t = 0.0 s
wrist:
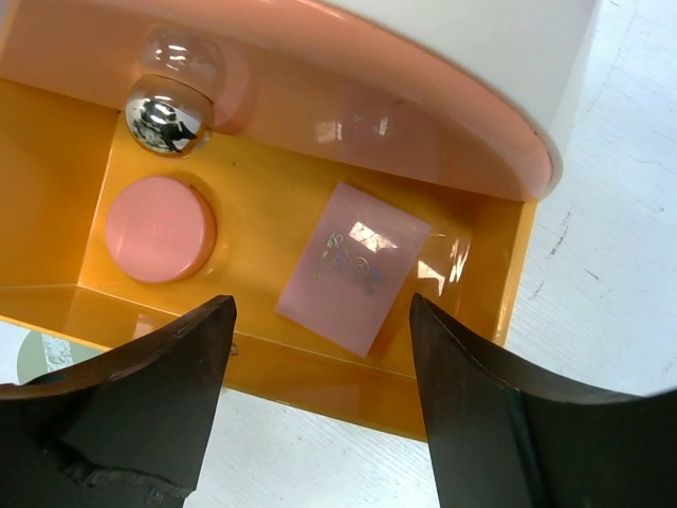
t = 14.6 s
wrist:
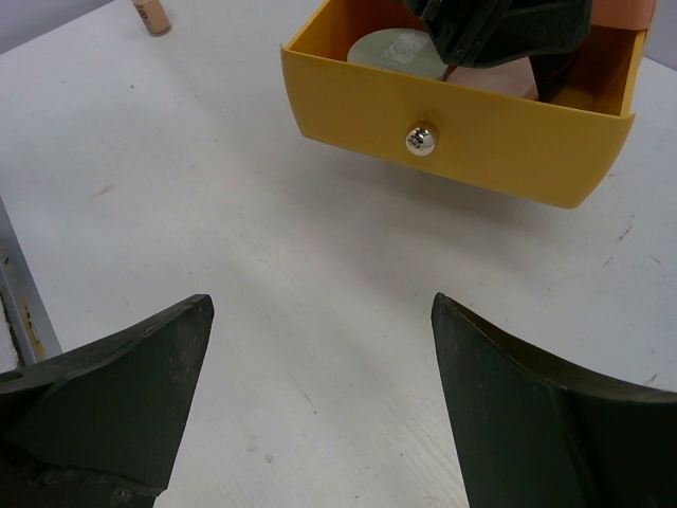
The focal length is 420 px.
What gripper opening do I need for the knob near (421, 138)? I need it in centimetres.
The knob near (421, 138): about 1.9 cm.
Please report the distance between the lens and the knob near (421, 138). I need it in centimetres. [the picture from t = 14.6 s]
Roughly 27.3 cm from the viewpoint.
